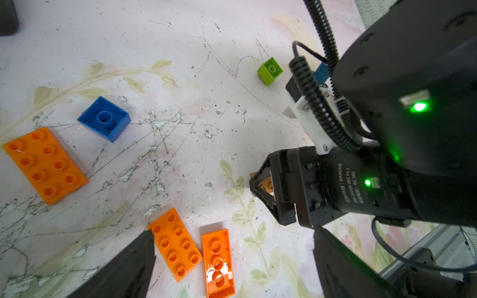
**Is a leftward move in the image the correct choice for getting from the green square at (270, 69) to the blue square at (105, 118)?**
yes

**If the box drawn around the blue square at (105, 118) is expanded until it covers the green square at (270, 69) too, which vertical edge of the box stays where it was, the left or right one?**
left

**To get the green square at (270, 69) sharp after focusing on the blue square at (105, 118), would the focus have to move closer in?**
no

